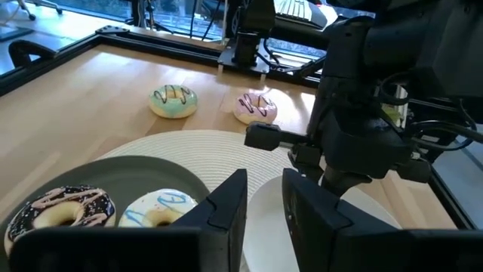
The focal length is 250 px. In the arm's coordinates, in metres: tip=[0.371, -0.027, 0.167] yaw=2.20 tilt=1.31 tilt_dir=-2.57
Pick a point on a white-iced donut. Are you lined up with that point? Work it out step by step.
White-iced donut: pixel (163, 205)
Going straight down, the gripper lands: below the picture
Gap right in the picture ~ -0.068 m
Gap up in the picture ~ 0.087 m
Picture right, in the arm's axes = (cos(yaw), sin(yaw)) = (cos(2.20), sin(2.20)) = (-0.589, 0.808)
Picture up, in the arm's axes = (-sin(yaw), cos(yaw)) = (-0.808, -0.589)
Move = gap right * picture right + gap up * picture up = -0.068 * (-0.589, 0.808) + 0.087 * (-0.808, -0.589) = (-0.030, -0.106) m
Goal = tip + move = (0.371, -0.027) + (-0.030, -0.106) = (0.341, -0.133) m
Length of the move = sqrt((-0.030)**2 + (-0.106)**2) = 0.110 m
Lined up (within 0.02 m)? 0.110 >= 0.02, so no
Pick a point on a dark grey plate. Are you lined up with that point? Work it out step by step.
Dark grey plate: pixel (130, 176)
Going straight down, the gripper lands: below the picture
Gap right in the picture ~ -0.122 m
Gap up in the picture ~ 0.140 m
Picture right, in the arm's axes = (cos(yaw), sin(yaw)) = (cos(2.20), sin(2.20)) = (-0.589, 0.808)
Picture up, in the arm's axes = (-sin(yaw), cos(yaw)) = (-0.808, -0.589)
Move = gap right * picture right + gap up * picture up = -0.122 * (-0.589, 0.808) + 0.140 * (-0.808, -0.589) = (-0.041, -0.181) m
Goal = tip + move = (0.371, -0.027) + (-0.041, -0.181) = (0.330, -0.208) m
Length of the move = sqrt((-0.041)**2 + (-0.181)**2) = 0.186 m
Lined up (within 0.02 m)? 0.186 >= 0.02, so no
